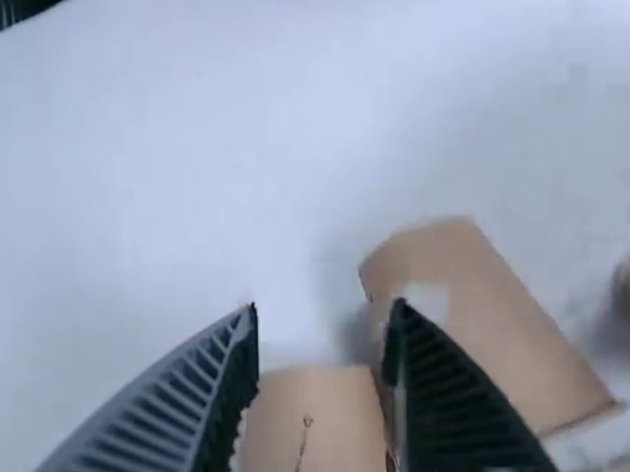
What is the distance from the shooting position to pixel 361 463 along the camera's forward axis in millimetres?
202

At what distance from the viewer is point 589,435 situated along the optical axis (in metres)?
0.23

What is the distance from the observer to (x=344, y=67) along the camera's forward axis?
279mm

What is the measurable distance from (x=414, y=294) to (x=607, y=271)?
92mm

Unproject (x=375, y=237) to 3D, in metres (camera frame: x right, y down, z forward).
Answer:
(0.028, 0.001, 0.261)

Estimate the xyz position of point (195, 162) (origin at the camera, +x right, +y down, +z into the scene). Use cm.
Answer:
(-6.2, -3.8, 29.0)

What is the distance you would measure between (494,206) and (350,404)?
0.354 feet

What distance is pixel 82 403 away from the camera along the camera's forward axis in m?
0.28

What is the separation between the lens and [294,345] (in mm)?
260

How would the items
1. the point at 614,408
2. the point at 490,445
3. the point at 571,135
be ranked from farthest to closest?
the point at 571,135
the point at 614,408
the point at 490,445

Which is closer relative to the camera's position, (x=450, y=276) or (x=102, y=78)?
(x=450, y=276)

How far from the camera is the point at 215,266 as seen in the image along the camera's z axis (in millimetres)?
276

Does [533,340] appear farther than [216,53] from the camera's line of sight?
No

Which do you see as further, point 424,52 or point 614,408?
point 424,52

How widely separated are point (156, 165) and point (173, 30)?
0.08 metres

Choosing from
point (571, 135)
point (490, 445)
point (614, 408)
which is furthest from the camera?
point (571, 135)

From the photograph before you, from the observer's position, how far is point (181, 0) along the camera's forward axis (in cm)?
30.9

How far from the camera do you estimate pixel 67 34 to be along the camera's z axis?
329mm

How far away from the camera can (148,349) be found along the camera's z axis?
275mm

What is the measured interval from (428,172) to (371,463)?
12.8 centimetres

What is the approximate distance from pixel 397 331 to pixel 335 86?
0.586 feet

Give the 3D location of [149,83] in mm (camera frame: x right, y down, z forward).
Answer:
(-92, -85, 307)

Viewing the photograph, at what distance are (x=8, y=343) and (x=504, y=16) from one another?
299 millimetres
